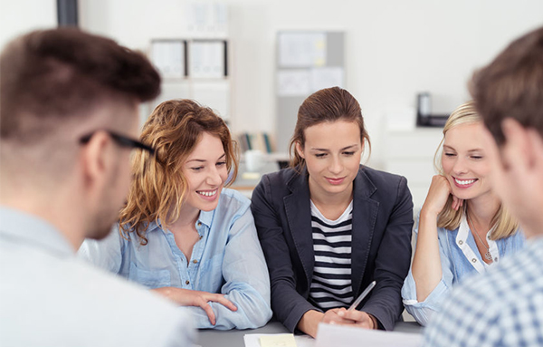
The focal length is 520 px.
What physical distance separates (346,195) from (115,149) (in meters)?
1.17

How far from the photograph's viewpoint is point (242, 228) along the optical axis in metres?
1.68

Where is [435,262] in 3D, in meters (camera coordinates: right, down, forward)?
(0.49, 0.26, 1.56)

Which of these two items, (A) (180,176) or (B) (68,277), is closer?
(B) (68,277)

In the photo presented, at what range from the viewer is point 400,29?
5.48 meters

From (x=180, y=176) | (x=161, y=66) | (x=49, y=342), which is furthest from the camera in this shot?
(x=161, y=66)

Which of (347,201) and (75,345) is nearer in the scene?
(75,345)

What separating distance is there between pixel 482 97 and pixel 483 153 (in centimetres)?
97

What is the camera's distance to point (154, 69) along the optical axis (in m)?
0.86

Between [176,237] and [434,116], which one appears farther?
[434,116]

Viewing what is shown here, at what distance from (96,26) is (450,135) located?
4665mm

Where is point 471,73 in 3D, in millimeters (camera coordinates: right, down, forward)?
(312, -156, 821)

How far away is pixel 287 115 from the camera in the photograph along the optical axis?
5504mm

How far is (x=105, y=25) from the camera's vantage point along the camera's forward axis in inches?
214

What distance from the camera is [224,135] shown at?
1.70 meters

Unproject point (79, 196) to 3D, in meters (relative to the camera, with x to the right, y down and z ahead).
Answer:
(-0.28, 0.03, 0.78)

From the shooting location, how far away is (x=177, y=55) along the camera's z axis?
202 inches

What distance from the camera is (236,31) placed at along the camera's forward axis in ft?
17.9

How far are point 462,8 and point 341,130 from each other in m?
4.39

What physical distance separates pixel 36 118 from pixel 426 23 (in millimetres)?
5350

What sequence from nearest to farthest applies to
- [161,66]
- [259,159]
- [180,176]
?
[180,176] < [259,159] < [161,66]

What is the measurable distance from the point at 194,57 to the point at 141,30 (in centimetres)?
75

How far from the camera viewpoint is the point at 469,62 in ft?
18.1
